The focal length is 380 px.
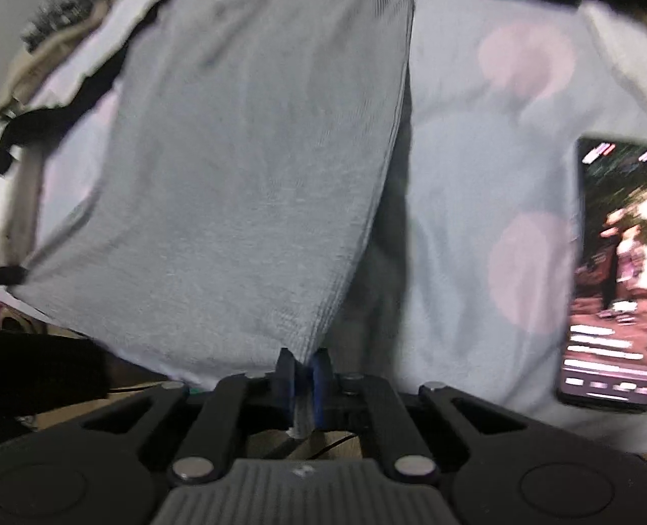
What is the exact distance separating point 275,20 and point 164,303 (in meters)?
0.286

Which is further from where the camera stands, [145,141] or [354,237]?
[145,141]

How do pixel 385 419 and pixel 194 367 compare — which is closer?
pixel 385 419

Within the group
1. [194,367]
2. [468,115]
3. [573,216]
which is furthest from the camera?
[194,367]

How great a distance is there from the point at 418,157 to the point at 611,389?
19.0 centimetres

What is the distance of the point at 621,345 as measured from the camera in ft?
0.530

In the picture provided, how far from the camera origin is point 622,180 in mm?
170

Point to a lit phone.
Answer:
(620, 272)

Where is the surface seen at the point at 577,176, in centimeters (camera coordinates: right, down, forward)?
(15.7, -5.3, 19.0)

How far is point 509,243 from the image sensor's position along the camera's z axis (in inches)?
8.10

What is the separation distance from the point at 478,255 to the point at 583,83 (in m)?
0.147

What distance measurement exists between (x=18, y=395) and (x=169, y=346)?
27.3 centimetres

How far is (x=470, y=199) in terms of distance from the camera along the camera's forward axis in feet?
0.719

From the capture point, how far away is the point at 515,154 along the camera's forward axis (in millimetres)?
209

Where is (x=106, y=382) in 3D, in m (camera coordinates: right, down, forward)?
(-0.280, 0.156, 0.414)

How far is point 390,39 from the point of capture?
0.254 metres

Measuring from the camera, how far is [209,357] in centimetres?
25.2

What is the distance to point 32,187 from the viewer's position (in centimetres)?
47.9
